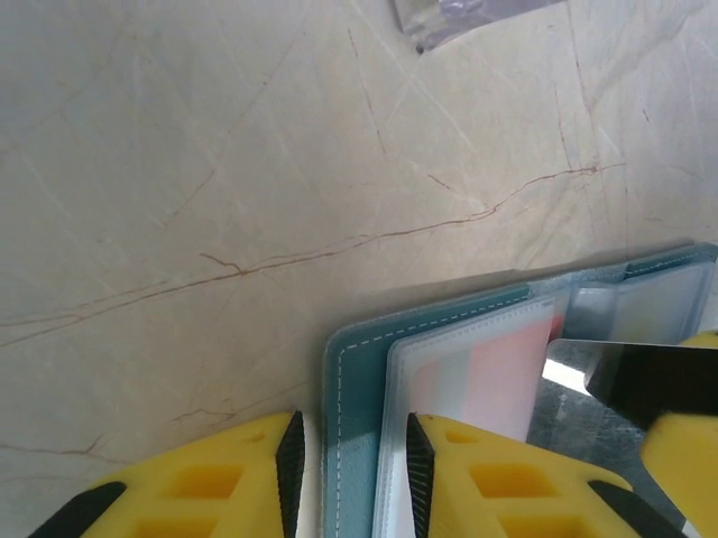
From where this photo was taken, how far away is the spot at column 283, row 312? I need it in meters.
Roughly 0.084 m.
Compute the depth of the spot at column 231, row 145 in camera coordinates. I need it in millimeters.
Roughly 69 mm.
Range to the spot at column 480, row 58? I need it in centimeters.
Roughly 8.8 cm.
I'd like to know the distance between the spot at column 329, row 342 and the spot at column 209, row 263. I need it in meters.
Roughly 0.028 m.
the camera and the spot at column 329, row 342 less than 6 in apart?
Yes.
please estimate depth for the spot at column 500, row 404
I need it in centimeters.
Roughly 12.1 cm.
